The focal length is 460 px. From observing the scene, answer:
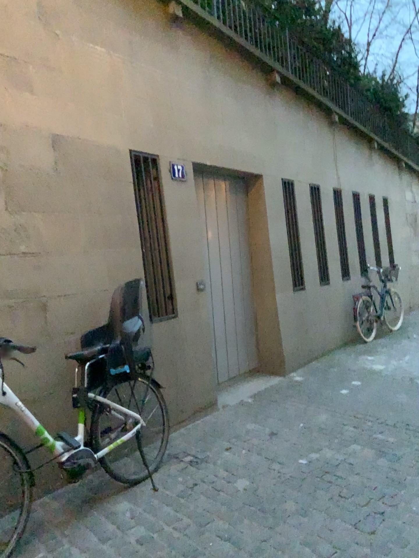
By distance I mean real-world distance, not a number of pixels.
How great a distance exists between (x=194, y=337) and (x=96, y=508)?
1721 mm

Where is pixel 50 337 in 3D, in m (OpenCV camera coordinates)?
(-1.03, 0.42, 3.02)

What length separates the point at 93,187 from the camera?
3.43 metres

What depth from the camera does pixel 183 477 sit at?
2967mm

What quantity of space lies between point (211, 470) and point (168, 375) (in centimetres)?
103

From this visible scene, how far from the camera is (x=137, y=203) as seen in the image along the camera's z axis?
3.84 meters

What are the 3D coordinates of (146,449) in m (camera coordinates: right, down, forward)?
(-0.45, 1.26, 3.32)

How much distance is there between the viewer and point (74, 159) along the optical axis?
3293 millimetres

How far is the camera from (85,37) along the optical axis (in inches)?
136

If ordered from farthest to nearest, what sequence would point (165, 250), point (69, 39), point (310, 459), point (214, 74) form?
point (214, 74) → point (165, 250) → point (69, 39) → point (310, 459)

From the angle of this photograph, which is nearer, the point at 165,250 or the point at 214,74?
the point at 165,250

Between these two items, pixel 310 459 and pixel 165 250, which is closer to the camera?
pixel 310 459

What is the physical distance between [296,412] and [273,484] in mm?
1282

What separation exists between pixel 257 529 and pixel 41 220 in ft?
7.34

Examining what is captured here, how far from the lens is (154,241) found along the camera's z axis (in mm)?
3980

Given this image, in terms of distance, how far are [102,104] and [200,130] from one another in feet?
4.15

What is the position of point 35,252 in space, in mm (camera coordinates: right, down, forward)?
(-1113, -129, 2973)

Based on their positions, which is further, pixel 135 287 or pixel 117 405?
pixel 135 287

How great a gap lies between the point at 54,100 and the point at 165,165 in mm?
1176

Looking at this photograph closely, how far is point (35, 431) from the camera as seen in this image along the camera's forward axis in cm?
252

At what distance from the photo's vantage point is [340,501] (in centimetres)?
262

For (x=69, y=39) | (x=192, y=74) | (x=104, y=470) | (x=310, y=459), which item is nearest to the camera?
(x=104, y=470)

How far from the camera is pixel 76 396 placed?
279cm
